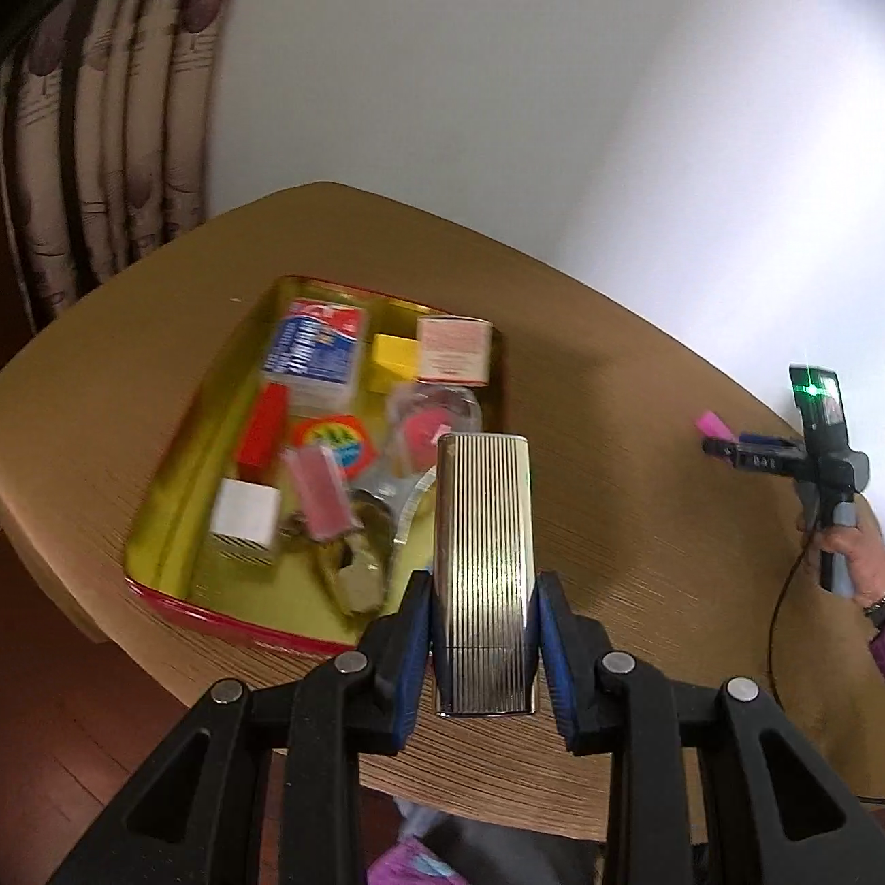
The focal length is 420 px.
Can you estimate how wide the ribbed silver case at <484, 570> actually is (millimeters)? around 27 mm
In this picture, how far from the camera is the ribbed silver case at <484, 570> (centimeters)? around 11.1 cm
